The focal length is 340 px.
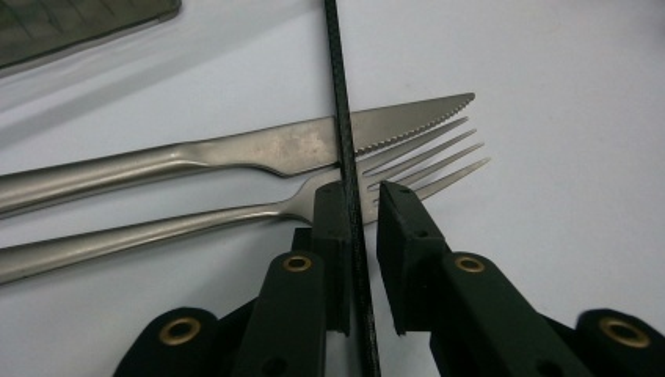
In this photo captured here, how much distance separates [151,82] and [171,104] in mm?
14

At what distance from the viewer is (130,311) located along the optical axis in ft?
0.323

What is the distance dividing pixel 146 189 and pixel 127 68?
58 millimetres

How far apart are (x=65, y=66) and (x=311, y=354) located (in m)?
0.151

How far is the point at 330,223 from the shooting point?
0.080 meters

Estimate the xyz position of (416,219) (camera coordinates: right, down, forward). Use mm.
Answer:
(20, 7, 80)

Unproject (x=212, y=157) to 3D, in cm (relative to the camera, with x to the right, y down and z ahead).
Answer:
(-4.3, -1.1, 12.3)

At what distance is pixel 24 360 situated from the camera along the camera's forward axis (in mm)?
90

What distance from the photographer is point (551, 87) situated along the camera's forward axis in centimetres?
17.2

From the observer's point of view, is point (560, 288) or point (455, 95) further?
point (455, 95)

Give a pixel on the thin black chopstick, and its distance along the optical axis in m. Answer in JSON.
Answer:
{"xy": [337, 95], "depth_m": 0.145}

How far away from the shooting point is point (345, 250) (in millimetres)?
74

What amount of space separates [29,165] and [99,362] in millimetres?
71

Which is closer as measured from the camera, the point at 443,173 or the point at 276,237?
the point at 276,237

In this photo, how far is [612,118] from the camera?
168mm

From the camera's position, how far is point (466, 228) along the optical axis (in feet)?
0.419

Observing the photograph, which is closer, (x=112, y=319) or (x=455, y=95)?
(x=112, y=319)

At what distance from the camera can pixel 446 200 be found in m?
0.132
